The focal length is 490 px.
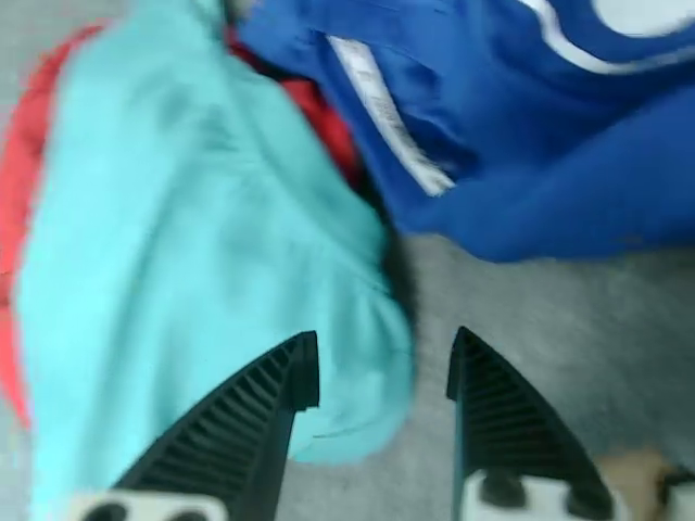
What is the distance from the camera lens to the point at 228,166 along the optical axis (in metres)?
0.192

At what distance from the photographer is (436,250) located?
22.1 cm

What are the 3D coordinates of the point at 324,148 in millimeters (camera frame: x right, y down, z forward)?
(-9, -47, 200)

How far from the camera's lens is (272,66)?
0.226 meters

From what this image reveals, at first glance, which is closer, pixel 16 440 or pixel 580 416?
pixel 580 416

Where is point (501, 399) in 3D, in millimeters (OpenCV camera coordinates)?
(32, 28, 100)

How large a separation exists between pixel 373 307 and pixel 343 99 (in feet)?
0.294

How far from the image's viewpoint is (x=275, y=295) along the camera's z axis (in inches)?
7.39

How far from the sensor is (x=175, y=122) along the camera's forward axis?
0.197m

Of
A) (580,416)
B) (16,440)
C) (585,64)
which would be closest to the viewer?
(585,64)

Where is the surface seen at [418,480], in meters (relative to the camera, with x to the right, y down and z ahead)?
(0.033, 0.100, 0.226)

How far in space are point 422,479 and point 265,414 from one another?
154 millimetres

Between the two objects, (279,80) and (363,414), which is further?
(279,80)

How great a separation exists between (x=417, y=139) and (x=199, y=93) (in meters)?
0.093

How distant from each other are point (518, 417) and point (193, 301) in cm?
13.4

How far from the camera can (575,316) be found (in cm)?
20.4

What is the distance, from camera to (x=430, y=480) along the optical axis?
223mm

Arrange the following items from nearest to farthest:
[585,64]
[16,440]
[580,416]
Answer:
[585,64], [580,416], [16,440]

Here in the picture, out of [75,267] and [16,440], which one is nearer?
[75,267]

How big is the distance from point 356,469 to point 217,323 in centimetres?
10.4

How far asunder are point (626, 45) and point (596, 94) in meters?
0.019

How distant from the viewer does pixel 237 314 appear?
18.9 centimetres

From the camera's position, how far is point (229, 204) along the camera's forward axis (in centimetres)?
19.0
